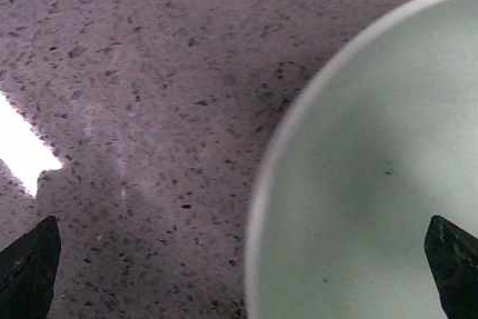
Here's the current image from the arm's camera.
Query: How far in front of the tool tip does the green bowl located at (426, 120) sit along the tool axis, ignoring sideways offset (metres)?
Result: Approx. 0.049 metres.
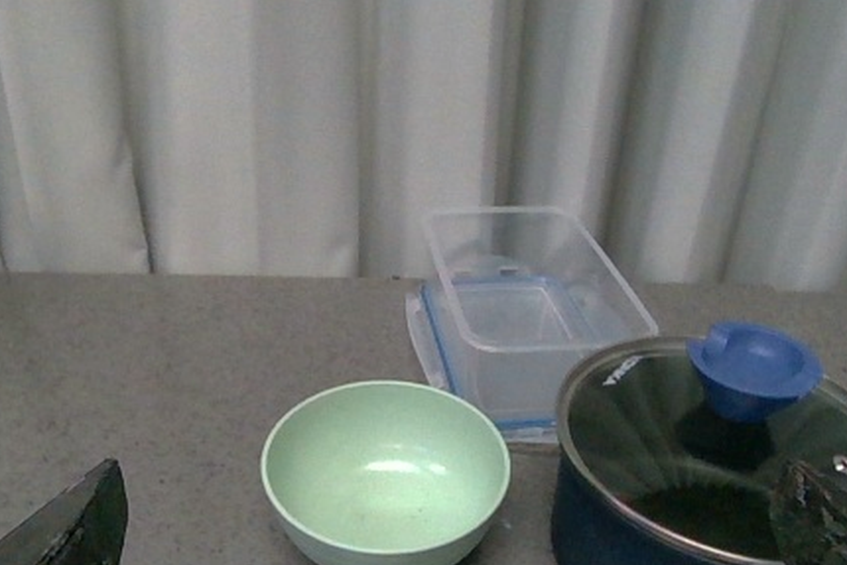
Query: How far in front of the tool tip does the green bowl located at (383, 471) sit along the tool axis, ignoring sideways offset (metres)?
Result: Approx. 0.287 metres.
